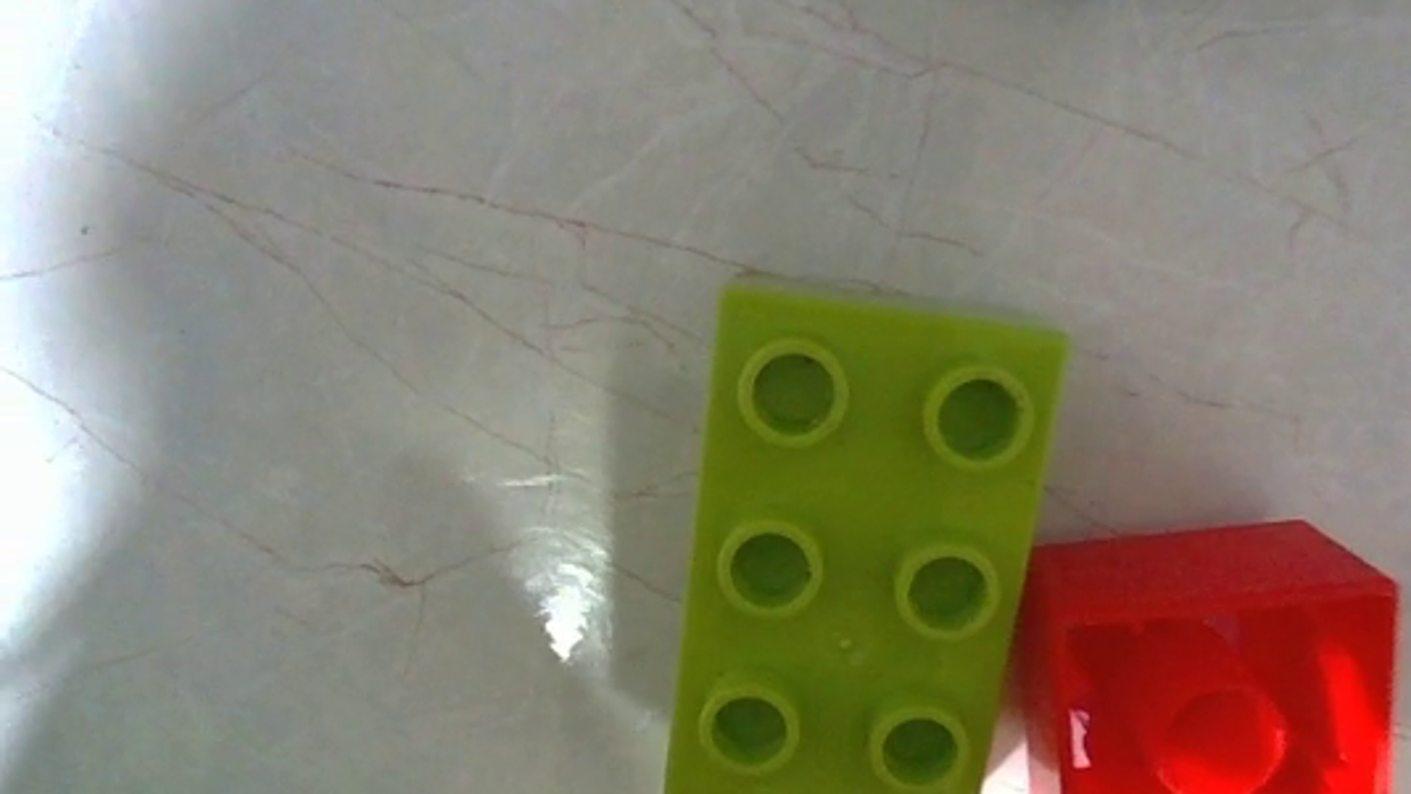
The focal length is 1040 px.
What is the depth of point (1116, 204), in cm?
10.7
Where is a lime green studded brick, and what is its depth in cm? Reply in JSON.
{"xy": [876, 449], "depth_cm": 9.5}
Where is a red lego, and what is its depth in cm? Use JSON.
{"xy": [1203, 668], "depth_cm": 9.9}
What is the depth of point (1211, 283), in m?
0.109
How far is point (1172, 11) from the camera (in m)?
0.102
